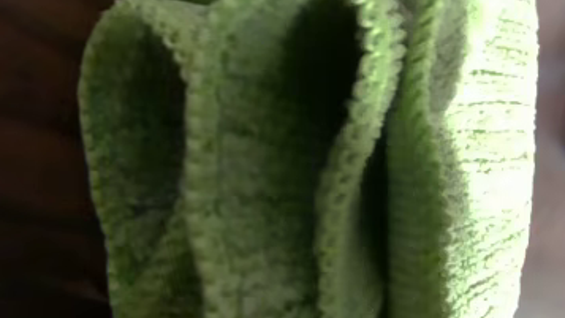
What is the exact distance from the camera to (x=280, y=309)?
0.213ft

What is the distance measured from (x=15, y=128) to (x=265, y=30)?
0.041 meters

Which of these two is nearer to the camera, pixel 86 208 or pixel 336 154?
pixel 336 154

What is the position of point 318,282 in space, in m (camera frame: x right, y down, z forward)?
(0.005, 0.016, 0.068)

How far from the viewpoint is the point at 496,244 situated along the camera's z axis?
0.416 ft

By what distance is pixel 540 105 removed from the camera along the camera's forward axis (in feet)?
1.147

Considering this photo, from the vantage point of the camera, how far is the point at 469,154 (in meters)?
0.113

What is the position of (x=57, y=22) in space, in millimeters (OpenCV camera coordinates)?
(-33, -20, 83)

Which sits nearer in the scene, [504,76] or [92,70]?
[92,70]

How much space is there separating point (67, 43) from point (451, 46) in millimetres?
59

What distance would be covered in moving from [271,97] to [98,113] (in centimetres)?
3.1

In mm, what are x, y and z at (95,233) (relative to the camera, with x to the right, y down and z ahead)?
(-31, 13, 93)

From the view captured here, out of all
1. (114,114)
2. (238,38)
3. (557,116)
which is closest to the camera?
(238,38)

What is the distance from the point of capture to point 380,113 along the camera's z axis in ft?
0.209

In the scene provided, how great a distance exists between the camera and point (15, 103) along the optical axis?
80 mm

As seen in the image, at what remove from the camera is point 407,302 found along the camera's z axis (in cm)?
7.5

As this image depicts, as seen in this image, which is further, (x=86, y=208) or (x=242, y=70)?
(x=86, y=208)

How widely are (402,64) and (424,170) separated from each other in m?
0.015

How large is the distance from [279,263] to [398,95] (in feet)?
0.090

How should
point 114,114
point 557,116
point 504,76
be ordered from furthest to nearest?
point 557,116, point 504,76, point 114,114

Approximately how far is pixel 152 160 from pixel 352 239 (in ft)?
0.121

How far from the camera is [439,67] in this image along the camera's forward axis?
2.93 inches

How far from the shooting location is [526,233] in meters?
0.151
